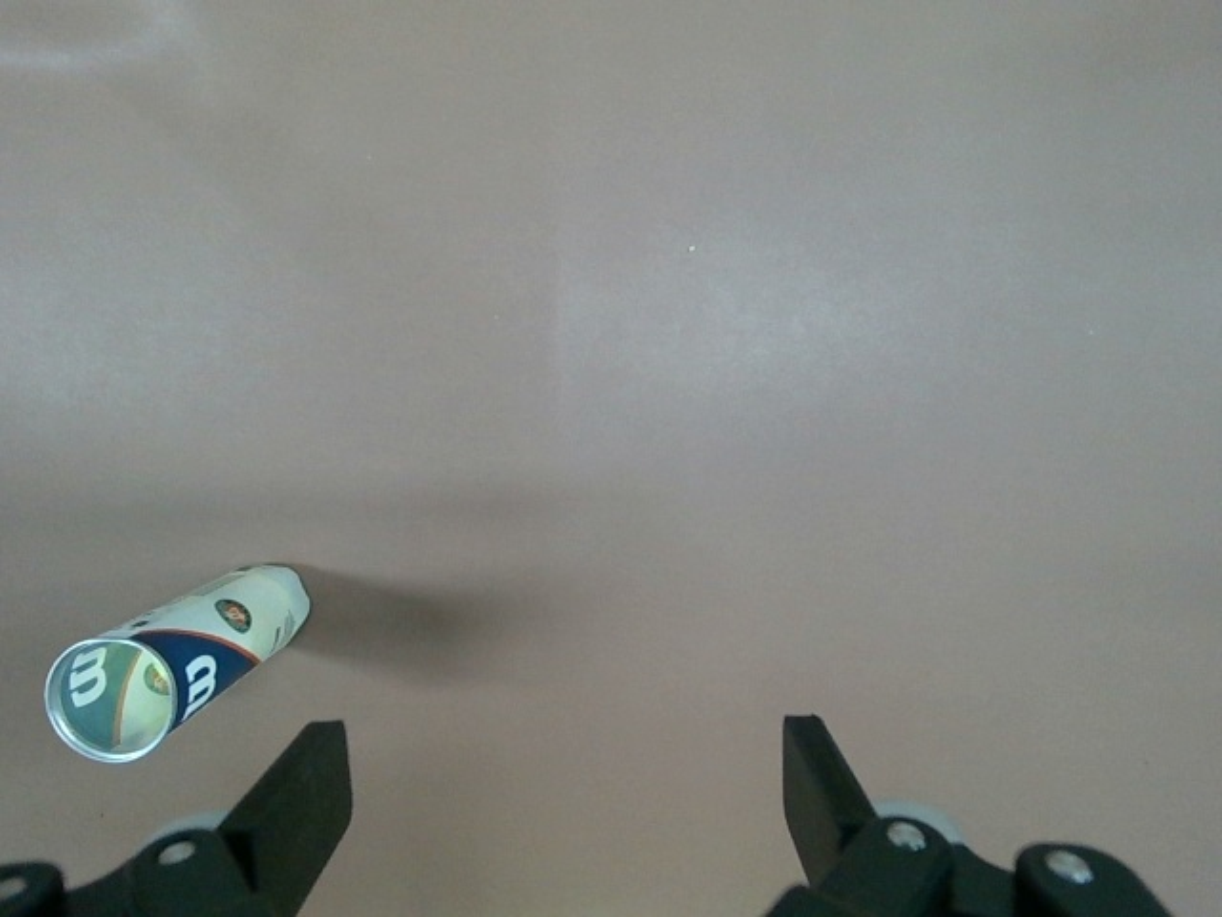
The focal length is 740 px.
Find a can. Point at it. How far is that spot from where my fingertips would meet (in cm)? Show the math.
Where the fingertips would meet: at (567, 730), depth ≈ 16.4 cm
Can: at (134, 682), depth ≈ 48.4 cm
Forward = object depth − fingertip depth = 48.4 − 16.4 = 32.0 cm
Right of the fingertips ≈ -30.8 cm
Down from the fingertips ≈ 8.7 cm
Total distance = √(forward² + right² + down²) = √(32.0² + (-30.8)² + 8.7²) = 45.3 cm
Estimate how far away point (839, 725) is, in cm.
64.3
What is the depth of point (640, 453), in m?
0.62
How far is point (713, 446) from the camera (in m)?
0.62
